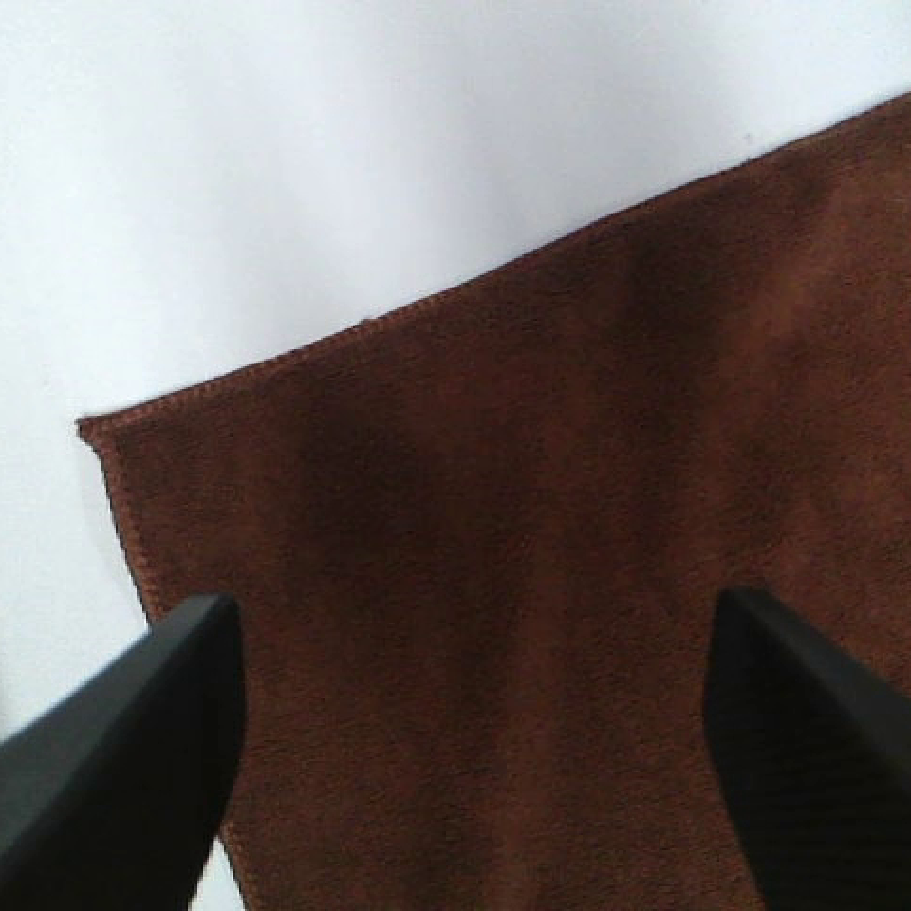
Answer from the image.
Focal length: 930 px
how far ahead along the gripper direction is the brown towel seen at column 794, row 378
I need it in mm. ~110 millimetres
In the gripper frame, what is the left/right and up/down move toward the brown towel? I need it in mm. 78 millimetres right and 1 millimetre up
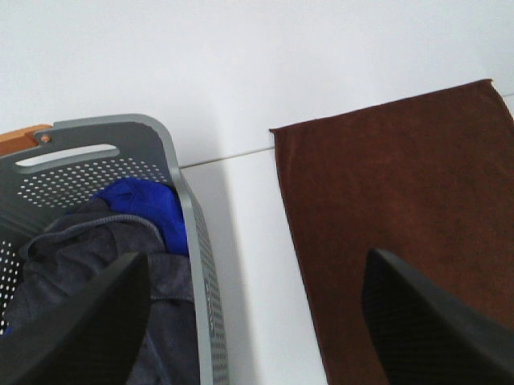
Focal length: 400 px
how far ahead along the gripper direction is the orange handle
I need it in mm. ~285 millimetres
